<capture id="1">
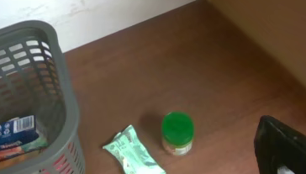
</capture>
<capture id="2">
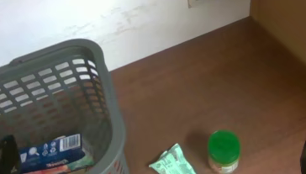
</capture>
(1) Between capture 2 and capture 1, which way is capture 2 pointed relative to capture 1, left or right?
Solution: left
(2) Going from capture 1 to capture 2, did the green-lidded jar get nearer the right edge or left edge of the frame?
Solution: right edge
